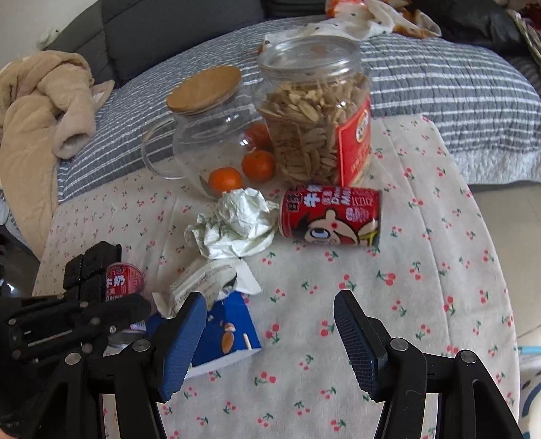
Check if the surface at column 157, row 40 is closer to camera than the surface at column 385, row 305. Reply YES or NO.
NO

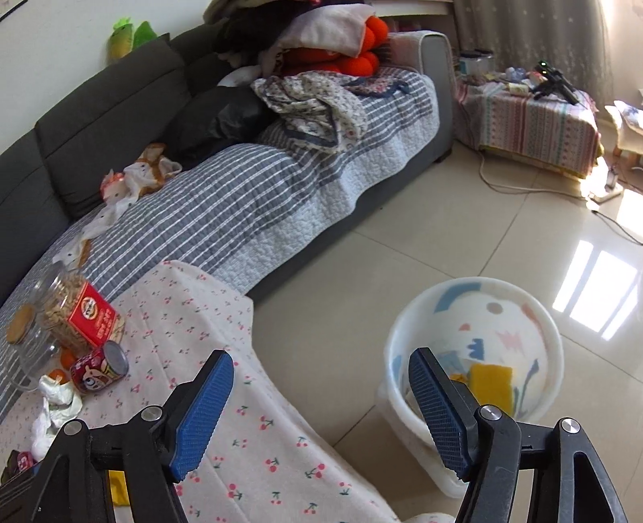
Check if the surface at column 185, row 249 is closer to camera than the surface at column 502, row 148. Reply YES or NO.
YES

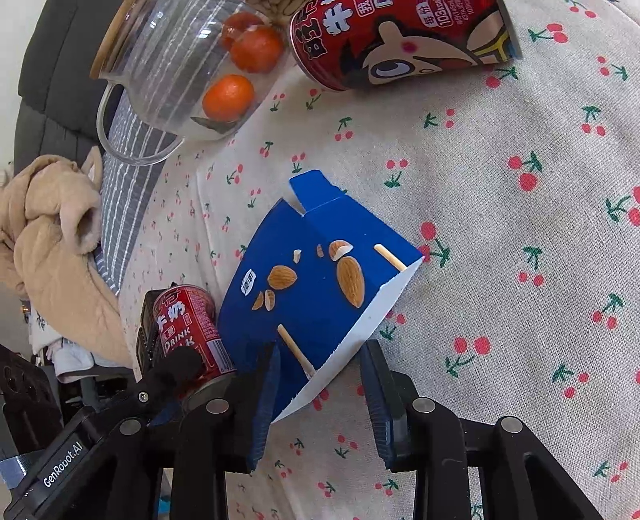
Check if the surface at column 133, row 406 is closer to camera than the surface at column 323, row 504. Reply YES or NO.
YES

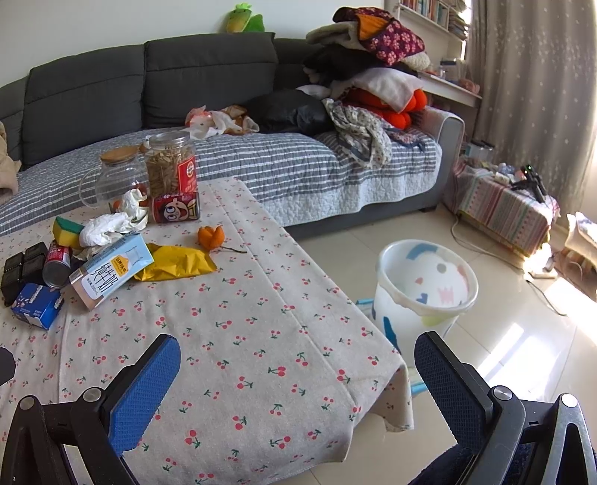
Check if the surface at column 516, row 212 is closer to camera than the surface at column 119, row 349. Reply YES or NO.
NO

